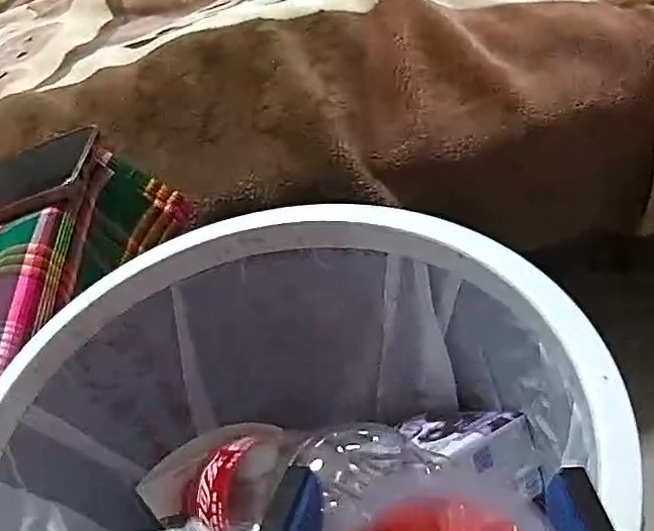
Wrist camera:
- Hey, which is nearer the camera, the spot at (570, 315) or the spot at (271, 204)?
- The spot at (570, 315)
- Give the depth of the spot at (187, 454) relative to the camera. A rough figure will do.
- 30 cm
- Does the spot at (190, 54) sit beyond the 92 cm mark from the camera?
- Nope
